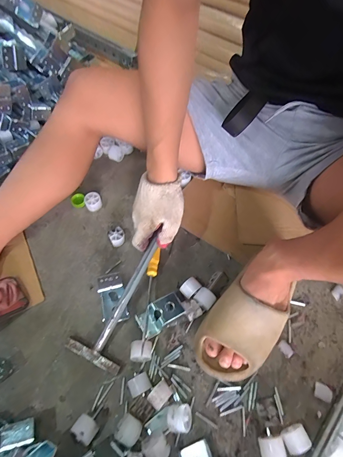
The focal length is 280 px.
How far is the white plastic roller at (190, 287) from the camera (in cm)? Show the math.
Opposite edges: (197, 280), (183, 295)
Physical span ≈ 3.8 cm
Span in pixels = √((197 − 183)² + (295 − 280)²) = 21 px
Distance from the camera = focal length × physical span / span in pixels = 280 × 3.8 / 21 = 50.7 cm
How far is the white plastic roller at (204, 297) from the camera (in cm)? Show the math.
Opposite edges: (197, 292), (213, 305)
Physical span ≈ 3.7 cm
Span in pixels = √((213 − 197)² + (305 − 292)²) = 21 px
Distance from the camera = focal length × physical span / span in pixels = 280 × 3.7 / 21 = 49.3 cm
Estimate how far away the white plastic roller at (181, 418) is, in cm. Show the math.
Opposite edges: (179, 404), (179, 434)
Physical span ≈ 4.5 cm
Span in pixels = 434 − 404 = 30 px
Distance from the camera = focal length × physical span / span in pixels = 280 × 4.5 / 30 = 42.0 cm
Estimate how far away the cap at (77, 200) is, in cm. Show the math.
Opposite edges: (77, 193), (77, 208)
Physical span ≈ 3.4 cm
Span in pixels = 208 − 193 = 15 px
Distance from the camera = focal length × physical span / span in pixels = 280 × 3.4 / 15 = 63.5 cm
